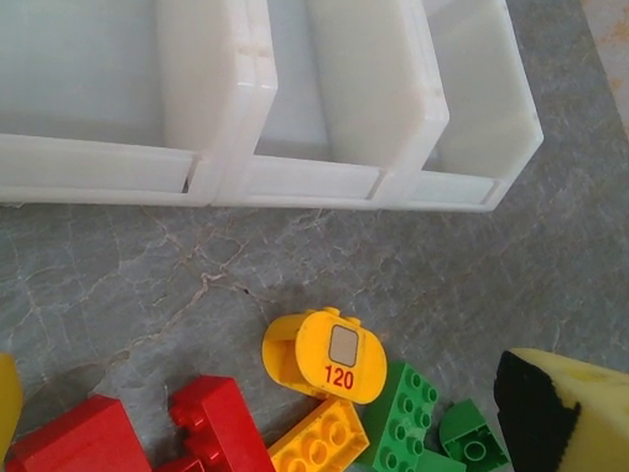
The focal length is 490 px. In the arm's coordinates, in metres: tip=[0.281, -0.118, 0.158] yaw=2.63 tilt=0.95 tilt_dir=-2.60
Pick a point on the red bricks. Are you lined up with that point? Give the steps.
Red bricks: pixel (217, 436)
Where the gripper would land, going straight down: (63, 372)
Gap right in the image ≈ 0.059 m
Gap up in the image ≈ -0.027 m
Image right, in the arm's axes = (cos(yaw), sin(yaw)) = (cos(2.63), sin(2.63)) = (-0.872, 0.490)
Image up, in the arm's axes = (-sin(yaw), cos(yaw)) = (-0.490, -0.872)
Move = gap right × image right + gap up × image up = 0.059 × (-0.872, 0.490) + (-0.027) × (-0.490, -0.872) = (-0.038, 0.052) m
Goal = tip + move = (0.281, -0.118) + (-0.038, 0.052) = (0.243, -0.066) m
Distance to move = √((-0.038)² + 0.052²) = 0.064 m
Lined up (within 0.02 m)? 0.064 ≥ 0.02, so no
